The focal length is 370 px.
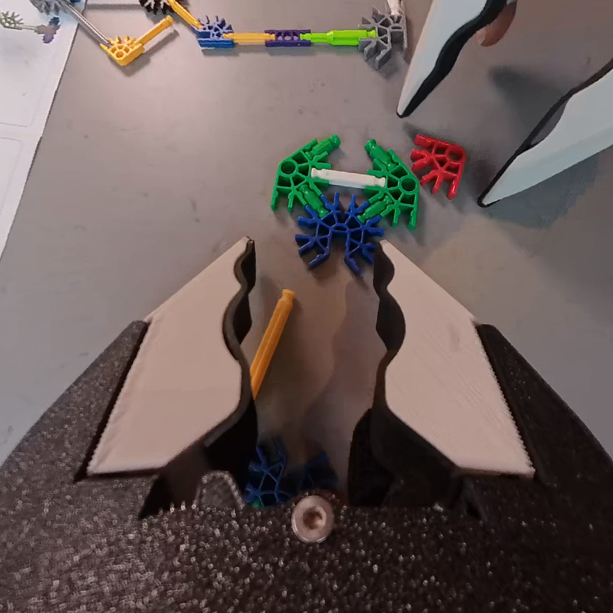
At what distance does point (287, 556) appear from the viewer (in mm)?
51

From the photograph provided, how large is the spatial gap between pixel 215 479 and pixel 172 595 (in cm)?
1.6

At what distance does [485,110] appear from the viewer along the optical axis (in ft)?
0.556

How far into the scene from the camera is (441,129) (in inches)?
6.65

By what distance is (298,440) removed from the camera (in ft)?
0.490

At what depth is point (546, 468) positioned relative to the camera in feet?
0.206

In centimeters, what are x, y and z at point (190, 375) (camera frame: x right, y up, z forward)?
(-2.4, -1.4, 8.1)

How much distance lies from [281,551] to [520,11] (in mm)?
251

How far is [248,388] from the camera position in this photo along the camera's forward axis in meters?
0.078

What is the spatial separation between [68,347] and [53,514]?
116 mm

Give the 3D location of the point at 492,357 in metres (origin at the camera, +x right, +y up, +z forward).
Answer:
(0.042, -0.011, 0.083)

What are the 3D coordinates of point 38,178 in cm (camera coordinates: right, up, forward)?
(-12.2, 5.9, 17.1)

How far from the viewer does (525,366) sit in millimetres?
81

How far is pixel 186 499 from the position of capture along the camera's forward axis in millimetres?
69

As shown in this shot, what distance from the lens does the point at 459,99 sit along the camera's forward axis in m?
0.171
